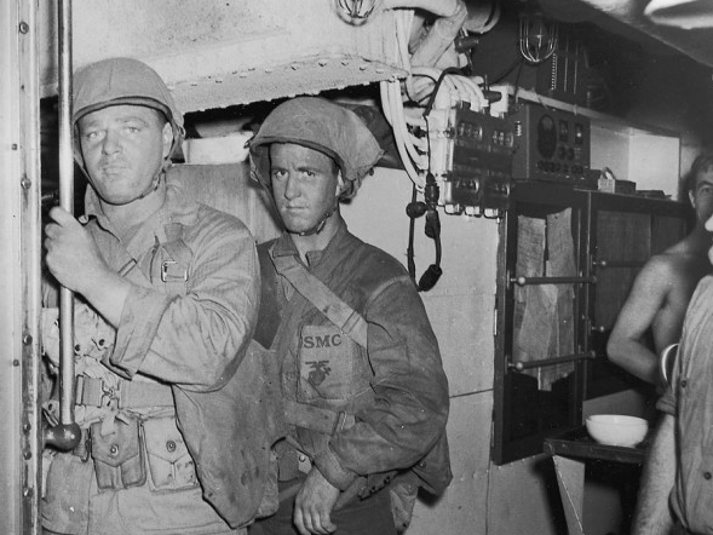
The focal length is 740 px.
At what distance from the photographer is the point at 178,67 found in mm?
2843

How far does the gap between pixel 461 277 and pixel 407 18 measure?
1725 millimetres

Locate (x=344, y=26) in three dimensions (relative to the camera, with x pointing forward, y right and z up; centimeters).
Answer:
(255, -4, 83)

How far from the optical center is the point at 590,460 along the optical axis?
13.6 ft

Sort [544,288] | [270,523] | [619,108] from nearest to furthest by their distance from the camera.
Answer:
1. [270,523]
2. [544,288]
3. [619,108]

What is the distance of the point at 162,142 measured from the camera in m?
2.29

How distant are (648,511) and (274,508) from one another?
118 cm

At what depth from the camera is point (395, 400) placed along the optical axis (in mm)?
2560

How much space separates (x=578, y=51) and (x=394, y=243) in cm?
252

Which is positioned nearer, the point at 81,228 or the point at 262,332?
the point at 81,228

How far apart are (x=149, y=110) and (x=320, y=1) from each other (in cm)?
72

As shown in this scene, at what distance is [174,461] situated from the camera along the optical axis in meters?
2.10

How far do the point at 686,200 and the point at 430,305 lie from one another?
138 inches

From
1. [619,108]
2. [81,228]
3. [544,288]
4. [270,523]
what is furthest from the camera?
[619,108]

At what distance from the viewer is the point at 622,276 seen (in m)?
5.66

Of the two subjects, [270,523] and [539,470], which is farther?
[539,470]

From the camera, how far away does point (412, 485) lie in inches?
115

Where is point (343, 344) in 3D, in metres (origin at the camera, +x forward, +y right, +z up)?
(2.69, -0.05, -0.28)

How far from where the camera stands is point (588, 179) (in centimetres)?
524

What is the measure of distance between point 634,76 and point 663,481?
453 centimetres

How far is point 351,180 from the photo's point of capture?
3.00m

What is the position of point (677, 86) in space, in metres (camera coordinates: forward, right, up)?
(6.34, 2.75, 1.55)

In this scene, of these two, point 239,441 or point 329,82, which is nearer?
point 239,441
